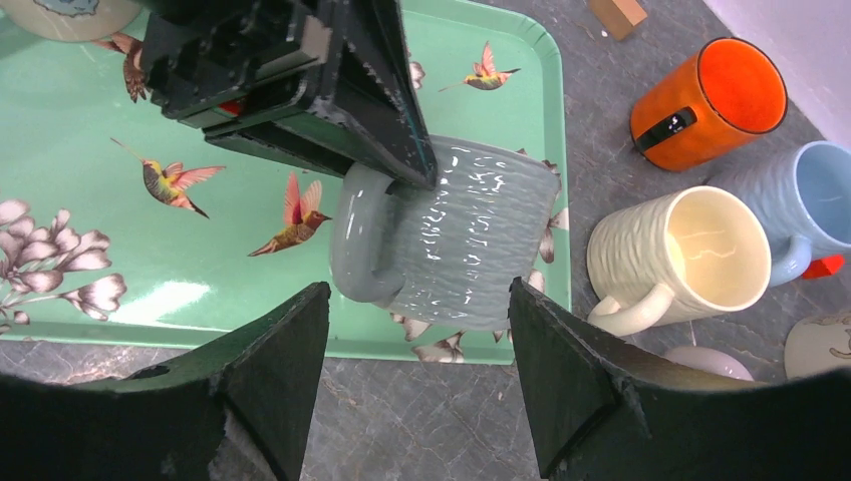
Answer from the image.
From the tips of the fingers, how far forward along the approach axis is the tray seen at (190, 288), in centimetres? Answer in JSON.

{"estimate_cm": 7.4}

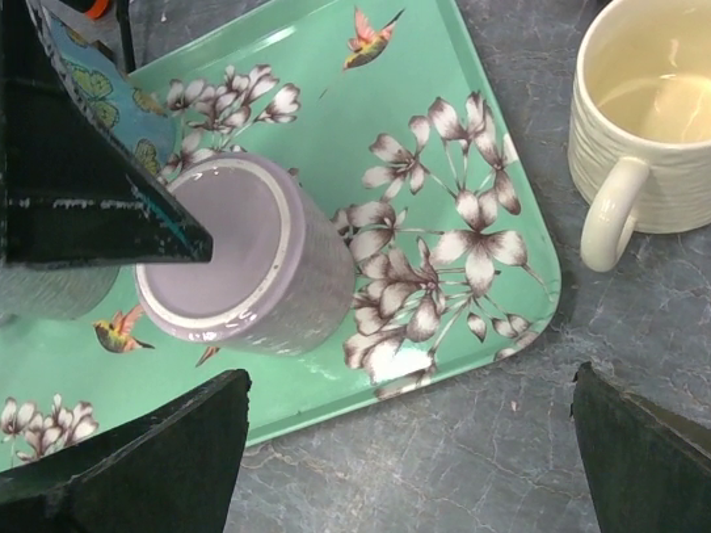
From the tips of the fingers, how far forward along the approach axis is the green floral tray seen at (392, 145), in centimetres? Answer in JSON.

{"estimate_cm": 23.9}

